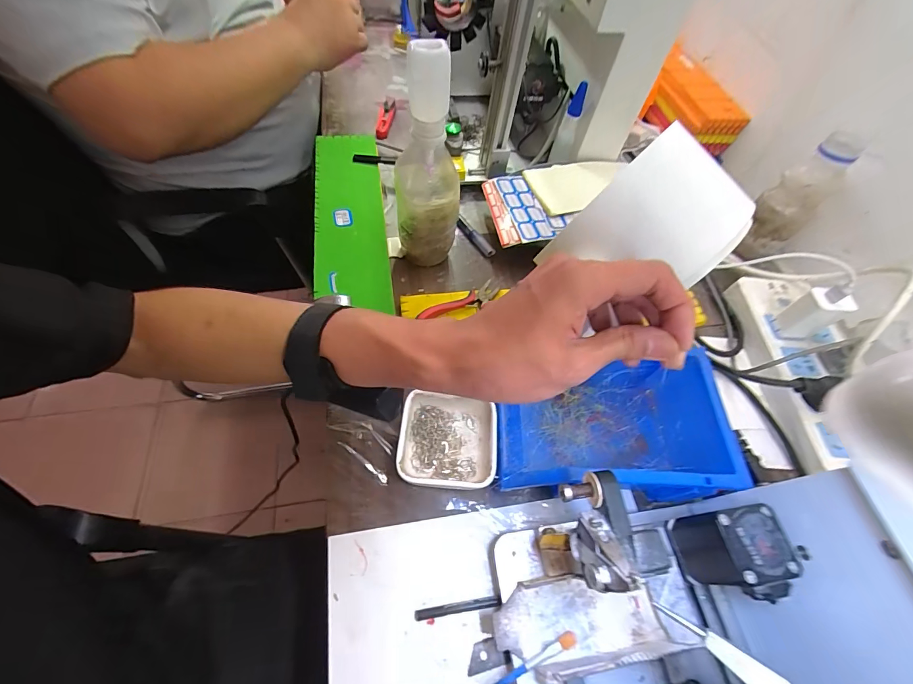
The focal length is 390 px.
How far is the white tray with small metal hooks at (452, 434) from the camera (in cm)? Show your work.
Opposite edges: (397, 440), (497, 440)
Actual size: about 8.6 cm
Size in pixels = 497 - 397 = 100 px
Depth = focal length * actual size / size in pixels = 390 * 8.6 / 100 = 33.5 cm
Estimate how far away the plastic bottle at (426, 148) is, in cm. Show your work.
Opposite edges: (427, 38), (426, 267)
Actual size: about 23.6 cm
Size in pixels = sqrt((427 - 426)^2 + (267 - 38)^2) = 229 px
Depth = focal length * actual size / size in pixels = 390 * 23.6 / 229 = 40.2 cm
